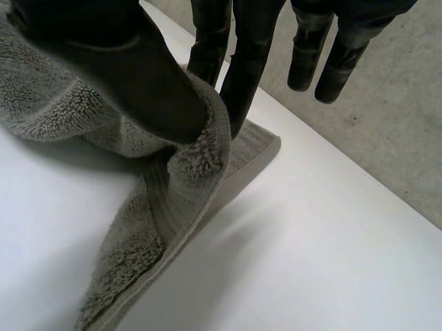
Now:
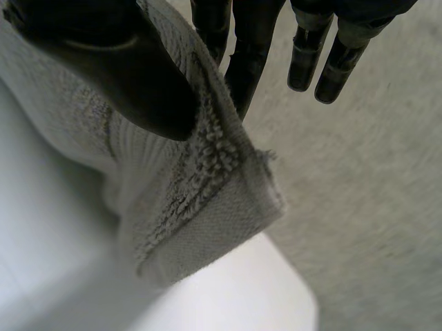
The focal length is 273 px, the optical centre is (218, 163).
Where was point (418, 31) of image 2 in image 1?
out of view
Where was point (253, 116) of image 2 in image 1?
[379, 73]
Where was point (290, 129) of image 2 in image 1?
[436, 76]
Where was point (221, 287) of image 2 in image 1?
[403, 278]
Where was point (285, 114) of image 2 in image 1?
[426, 59]
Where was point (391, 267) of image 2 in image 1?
out of view
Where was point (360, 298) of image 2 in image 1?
out of view
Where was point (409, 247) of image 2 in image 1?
out of view
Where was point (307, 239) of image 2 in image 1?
out of view
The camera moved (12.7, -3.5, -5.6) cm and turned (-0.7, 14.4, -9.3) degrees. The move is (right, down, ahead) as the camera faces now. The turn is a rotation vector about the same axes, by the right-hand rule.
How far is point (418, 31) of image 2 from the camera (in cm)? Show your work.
In image 1: out of view, so can't triangulate
Depth by eye ≈ 55.2 cm
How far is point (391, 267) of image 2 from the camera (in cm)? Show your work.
In image 1: out of view, so can't triangulate
Depth by eye ≈ 62.2 cm
